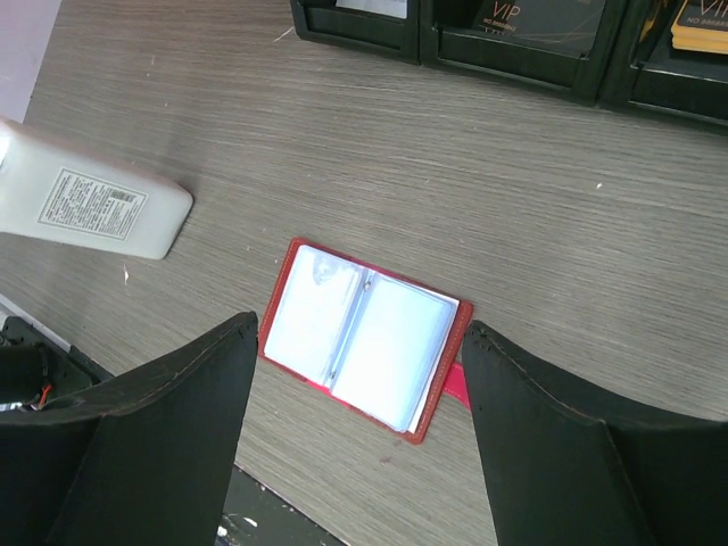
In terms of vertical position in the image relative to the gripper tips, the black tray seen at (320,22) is further up.
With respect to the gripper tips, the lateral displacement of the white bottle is 22.6 cm to the left.
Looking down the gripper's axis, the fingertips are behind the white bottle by 17.9 cm.
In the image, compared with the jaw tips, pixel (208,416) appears lower.
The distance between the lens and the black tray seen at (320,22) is 34.1 cm.
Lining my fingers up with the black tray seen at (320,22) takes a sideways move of 3.4 cm to the left.
